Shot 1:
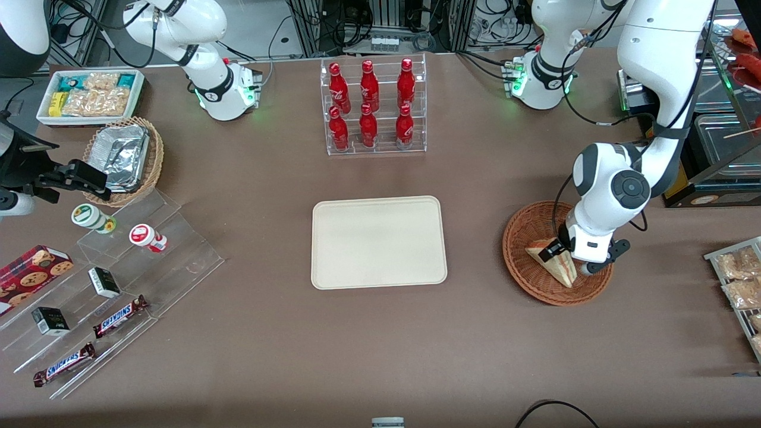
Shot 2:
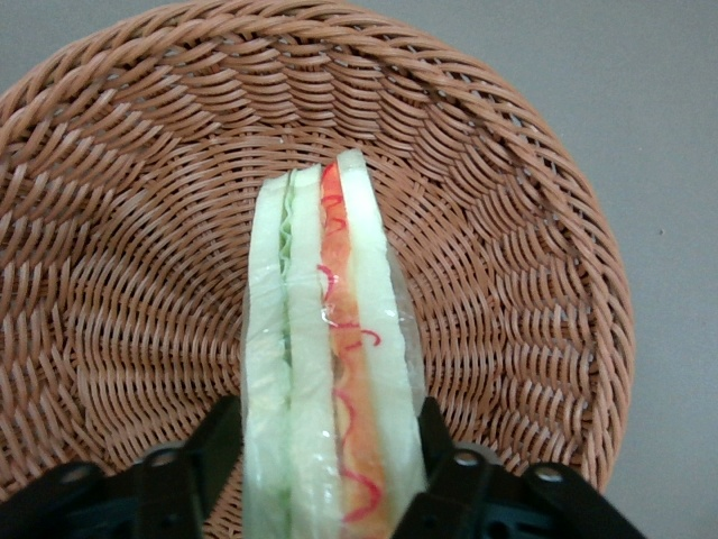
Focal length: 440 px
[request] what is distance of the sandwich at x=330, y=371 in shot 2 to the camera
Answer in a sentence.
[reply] The sandwich at x=330, y=371 in shot 2 appears at a camera distance of 13.2 cm.
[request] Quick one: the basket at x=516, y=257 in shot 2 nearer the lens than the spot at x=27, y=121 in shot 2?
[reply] no
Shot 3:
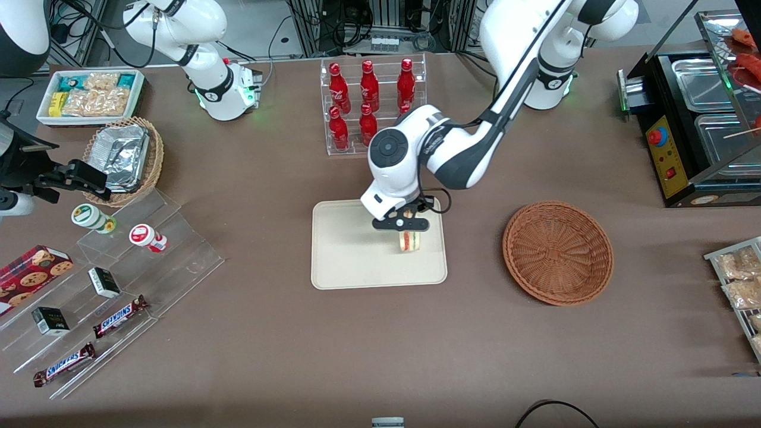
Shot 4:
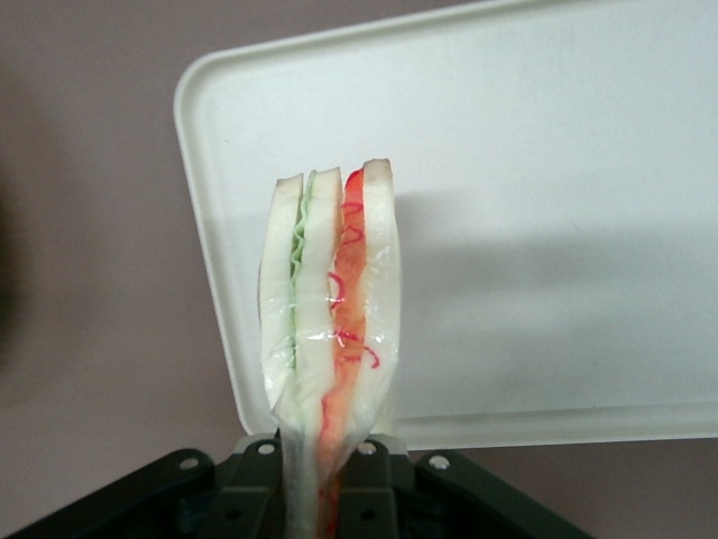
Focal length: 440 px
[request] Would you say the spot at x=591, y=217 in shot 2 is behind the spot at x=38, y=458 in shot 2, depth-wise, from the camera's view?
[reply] no
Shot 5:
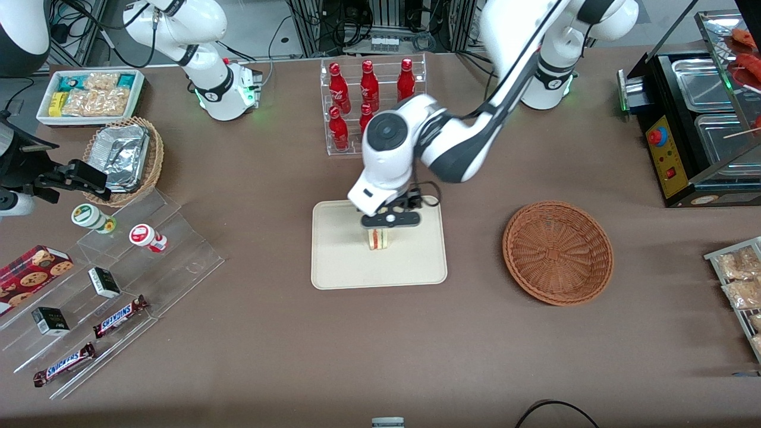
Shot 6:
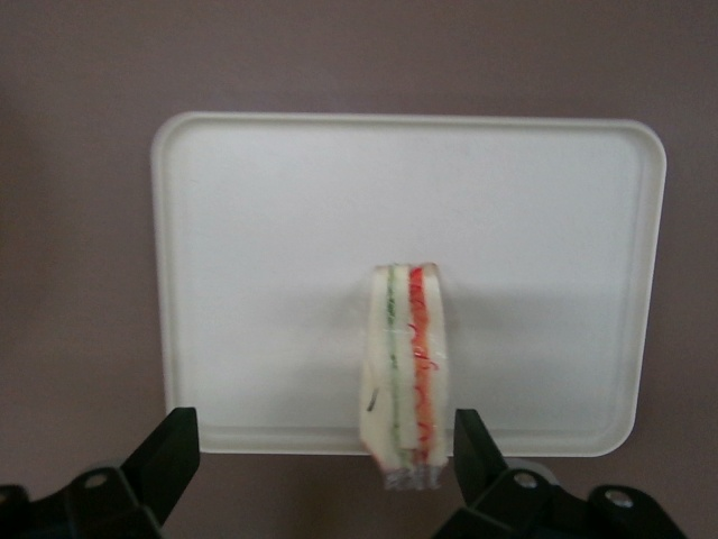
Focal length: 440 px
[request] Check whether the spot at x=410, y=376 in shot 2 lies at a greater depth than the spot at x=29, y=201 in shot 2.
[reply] no
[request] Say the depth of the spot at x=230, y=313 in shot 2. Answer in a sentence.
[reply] The distance between the lens and the spot at x=230, y=313 in shot 2 is 21.4 cm.
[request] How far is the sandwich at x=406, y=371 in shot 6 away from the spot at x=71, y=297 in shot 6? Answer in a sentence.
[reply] The real-world distance between the sandwich at x=406, y=371 in shot 6 and the spot at x=71, y=297 in shot 6 is approximately 27.1 cm.
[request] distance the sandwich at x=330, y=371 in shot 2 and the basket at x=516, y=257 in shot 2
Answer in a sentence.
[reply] A straight line from the sandwich at x=330, y=371 in shot 2 to the basket at x=516, y=257 in shot 2 would be 11.0 cm long.
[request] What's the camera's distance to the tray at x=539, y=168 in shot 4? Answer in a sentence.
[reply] The camera is separated from the tray at x=539, y=168 in shot 4 by 25.6 cm.
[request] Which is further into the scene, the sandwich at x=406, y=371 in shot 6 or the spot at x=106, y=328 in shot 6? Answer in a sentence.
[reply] Of the sandwich at x=406, y=371 in shot 6 and the spot at x=106, y=328 in shot 6, the camera is farther from the spot at x=106, y=328 in shot 6.
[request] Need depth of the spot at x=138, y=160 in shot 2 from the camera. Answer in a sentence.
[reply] The camera is separated from the spot at x=138, y=160 in shot 2 by 19.6 cm.
